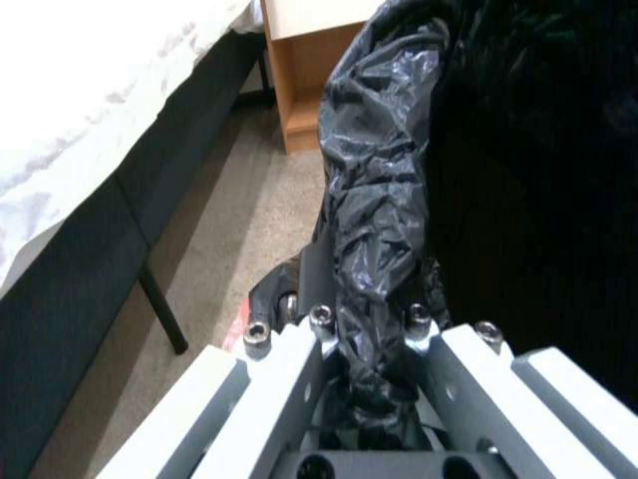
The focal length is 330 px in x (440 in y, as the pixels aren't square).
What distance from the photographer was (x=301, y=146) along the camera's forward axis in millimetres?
1053

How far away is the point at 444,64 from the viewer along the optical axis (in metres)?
0.13

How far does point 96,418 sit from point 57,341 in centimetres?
27.8

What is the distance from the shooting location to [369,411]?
0.299 feet

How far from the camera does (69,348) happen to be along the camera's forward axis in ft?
1.20

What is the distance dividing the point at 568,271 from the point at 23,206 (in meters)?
0.42

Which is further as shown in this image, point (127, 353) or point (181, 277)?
point (181, 277)

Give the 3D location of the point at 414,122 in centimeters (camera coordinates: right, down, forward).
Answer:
(3.2, -2.9, 11.0)

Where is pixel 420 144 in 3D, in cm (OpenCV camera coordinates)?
(3.4, -2.4, 10.9)

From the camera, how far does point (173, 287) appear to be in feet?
2.45

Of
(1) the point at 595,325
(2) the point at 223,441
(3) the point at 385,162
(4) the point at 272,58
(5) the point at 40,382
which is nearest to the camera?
(2) the point at 223,441

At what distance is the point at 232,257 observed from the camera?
0.78 meters

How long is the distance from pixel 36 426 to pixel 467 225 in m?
0.43

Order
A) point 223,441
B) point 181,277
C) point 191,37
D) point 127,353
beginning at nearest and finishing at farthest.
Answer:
point 223,441 → point 191,37 → point 127,353 → point 181,277

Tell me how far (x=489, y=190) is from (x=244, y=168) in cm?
92.7

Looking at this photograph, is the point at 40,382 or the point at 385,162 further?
the point at 40,382

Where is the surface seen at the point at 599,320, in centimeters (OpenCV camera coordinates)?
(15.7, 3.5, 18.1)

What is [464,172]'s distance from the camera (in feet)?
0.62

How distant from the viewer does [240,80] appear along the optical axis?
912 millimetres

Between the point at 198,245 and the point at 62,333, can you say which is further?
the point at 198,245

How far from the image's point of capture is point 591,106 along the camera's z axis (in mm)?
150

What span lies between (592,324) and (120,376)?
27.57 inches

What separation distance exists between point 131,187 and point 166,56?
15.6 cm
